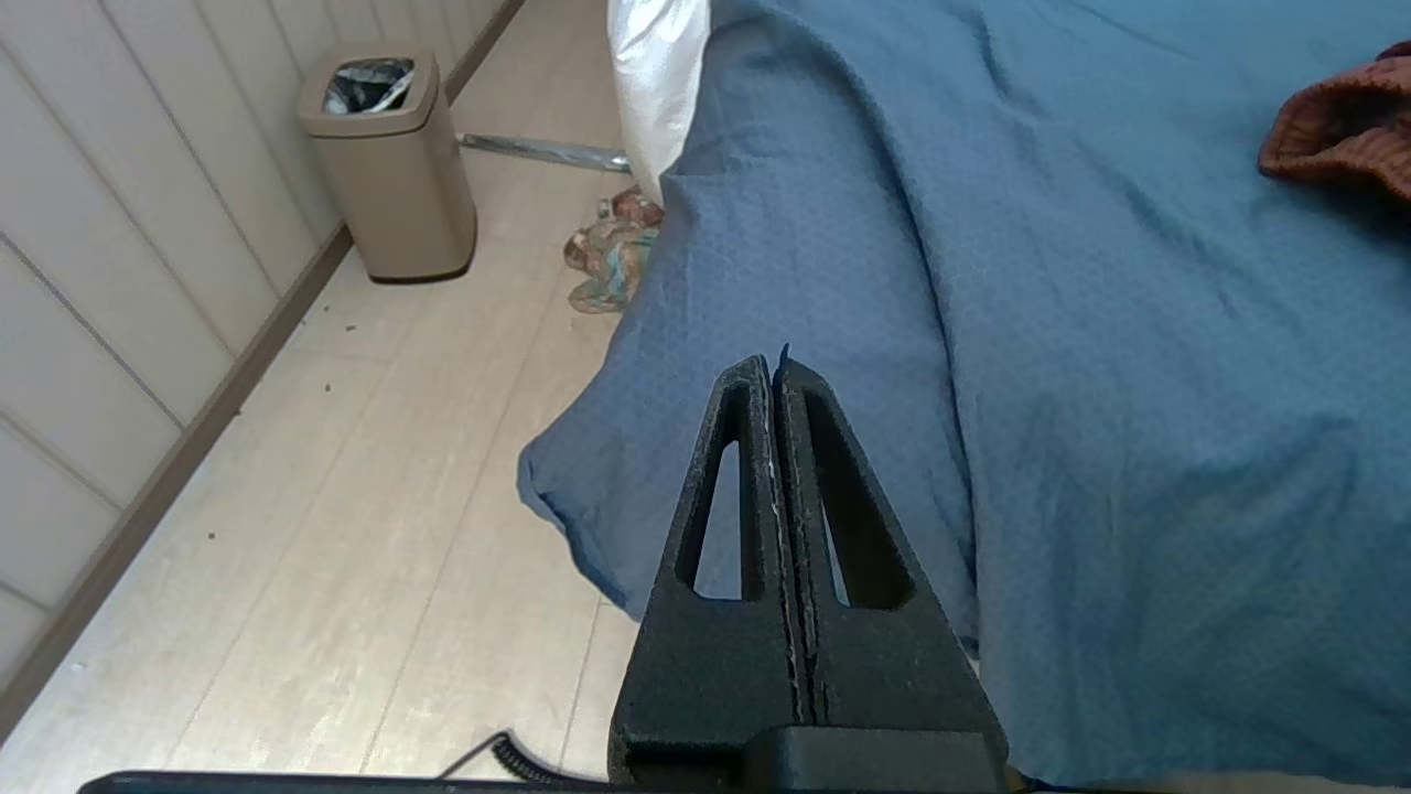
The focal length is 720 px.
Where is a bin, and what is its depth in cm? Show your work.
Location: (389, 150)
Endpoints: (328, 180), (458, 145)
Apparent size = sqrt((458 - 328)^2 + (180 - 145)^2) = 135 px
True size: about 19.9 cm
Distance from the camera = focal length * true size / apparent size = 720 * 19.9 / 135 = 106.1 cm
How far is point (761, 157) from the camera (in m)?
0.39
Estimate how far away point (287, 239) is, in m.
1.11
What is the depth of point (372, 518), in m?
1.01
